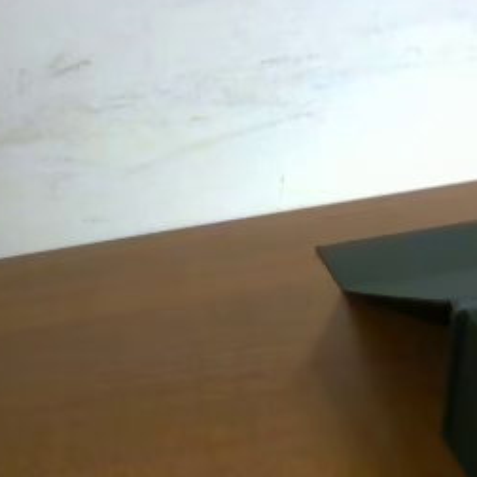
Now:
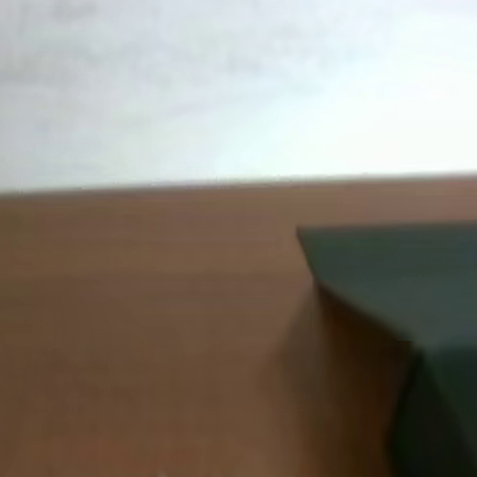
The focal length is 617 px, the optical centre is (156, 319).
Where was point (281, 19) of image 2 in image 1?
[269, 48]
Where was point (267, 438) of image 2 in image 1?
[310, 444]
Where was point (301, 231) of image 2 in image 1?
[321, 248]
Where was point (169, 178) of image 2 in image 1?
[181, 221]
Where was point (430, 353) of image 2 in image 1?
[474, 309]
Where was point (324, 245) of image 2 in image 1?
[346, 253]
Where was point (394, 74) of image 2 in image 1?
[392, 87]
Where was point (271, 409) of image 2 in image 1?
[311, 416]
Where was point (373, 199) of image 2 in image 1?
[392, 213]
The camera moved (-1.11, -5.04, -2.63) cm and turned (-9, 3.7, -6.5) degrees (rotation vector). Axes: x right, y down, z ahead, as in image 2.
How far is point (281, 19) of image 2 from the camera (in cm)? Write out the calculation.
In image 1: (269, 48)
Lens distortion: small
With the camera's turn undone = (269, 48) rotated by (9, -3.7, 6.5) degrees = (274, -59)
Shift in y = -59 - 19 = -78 px
Pixels from centre = -59 - 319 = -378 px
Depth = (focal length · move down - pixels from centre · move ahead) / shift = (617 · (-5.04) - (-378) · (-2.63)) / (-78) = (-3109.68 - 994.14) / (-78) = -4103.82 / (-78) = 52.6 cm
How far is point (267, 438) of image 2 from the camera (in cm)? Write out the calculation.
In image 1: (310, 444)
Lens distortion: small
With the camera's turn undone = (310, 444) rotated by (9, -3.7, 6.5) degrees = (256, 358)
Shift in y = 358 - 438 = -80 px
Pixels from centre = 358 - 319 = 39 px
Depth = (focal length · move down - pixels from centre · move ahead) / shift = (617 · (-5.04) - 39 · (-2.63)) / (-80) = (-3109.68 - (-102.57)) / (-80) = -3007.11 / (-80) = 37.6 cm
